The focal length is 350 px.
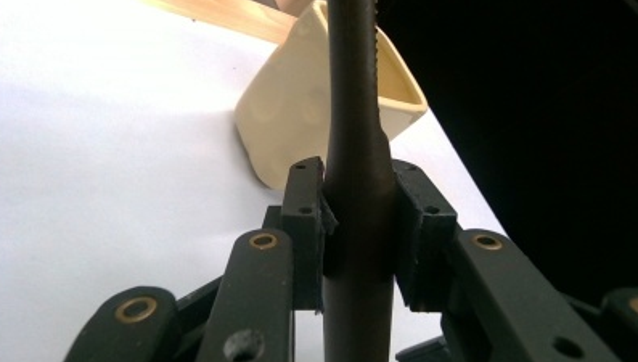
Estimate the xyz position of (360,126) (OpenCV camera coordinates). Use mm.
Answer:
(10, -13, 85)

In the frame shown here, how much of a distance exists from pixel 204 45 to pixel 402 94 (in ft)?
0.58

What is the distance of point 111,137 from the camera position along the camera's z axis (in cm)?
20.8

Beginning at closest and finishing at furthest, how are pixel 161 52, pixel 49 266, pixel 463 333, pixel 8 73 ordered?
pixel 463 333 < pixel 49 266 < pixel 8 73 < pixel 161 52

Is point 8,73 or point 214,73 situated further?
point 214,73

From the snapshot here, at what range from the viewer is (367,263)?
0.08 meters

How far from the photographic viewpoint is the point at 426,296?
0.240ft

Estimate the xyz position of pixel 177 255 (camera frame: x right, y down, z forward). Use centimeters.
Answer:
(-8.0, 4.2, 19.6)

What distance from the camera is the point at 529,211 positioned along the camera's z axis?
1.07 m

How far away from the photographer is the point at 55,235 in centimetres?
16.4

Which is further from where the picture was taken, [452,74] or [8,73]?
[452,74]

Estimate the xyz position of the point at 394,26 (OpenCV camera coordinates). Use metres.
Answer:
(0.303, -0.619, 1.402)

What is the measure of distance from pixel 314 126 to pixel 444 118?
3.822 feet

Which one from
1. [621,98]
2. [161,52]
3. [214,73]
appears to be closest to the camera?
[161,52]

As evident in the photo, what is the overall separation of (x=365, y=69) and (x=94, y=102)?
199 mm

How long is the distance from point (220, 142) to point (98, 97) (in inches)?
3.21

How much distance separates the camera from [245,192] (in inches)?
9.86

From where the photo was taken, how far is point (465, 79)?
120.7cm

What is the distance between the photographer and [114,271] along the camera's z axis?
172 millimetres

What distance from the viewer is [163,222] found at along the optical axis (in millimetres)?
201

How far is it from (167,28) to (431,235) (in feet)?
0.97

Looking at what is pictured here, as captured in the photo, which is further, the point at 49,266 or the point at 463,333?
the point at 49,266

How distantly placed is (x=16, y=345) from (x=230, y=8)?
0.37 meters
